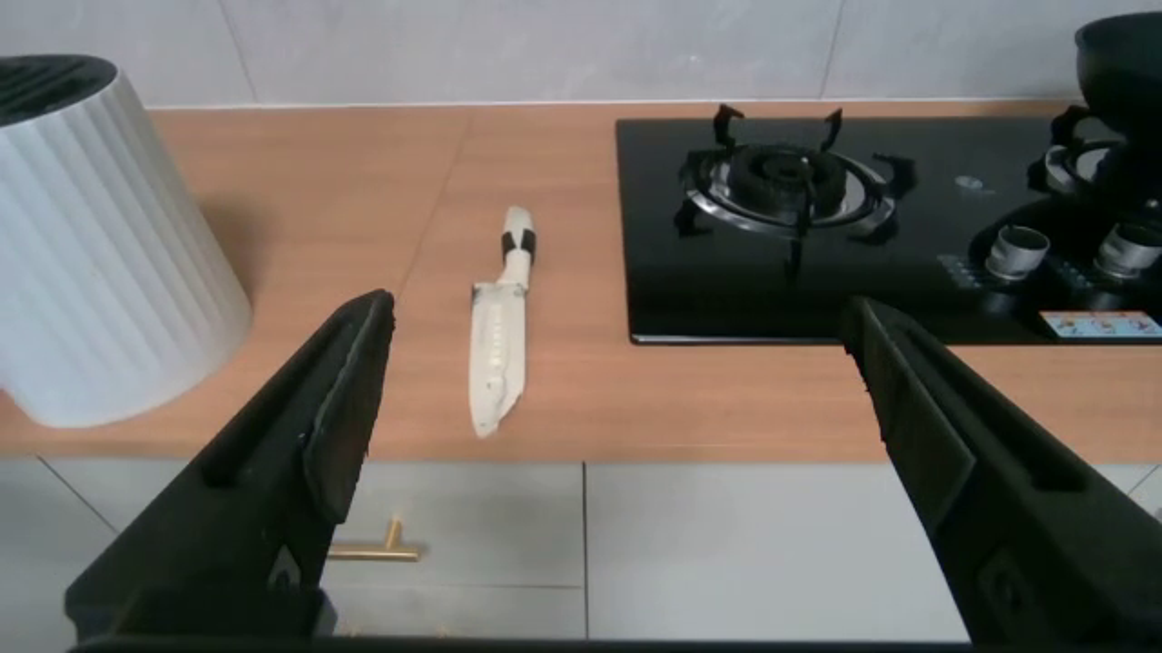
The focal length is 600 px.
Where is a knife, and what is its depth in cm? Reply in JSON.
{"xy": [498, 336], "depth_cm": 42.3}
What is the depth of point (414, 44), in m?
0.794
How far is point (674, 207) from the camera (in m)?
0.554
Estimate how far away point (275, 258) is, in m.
0.518
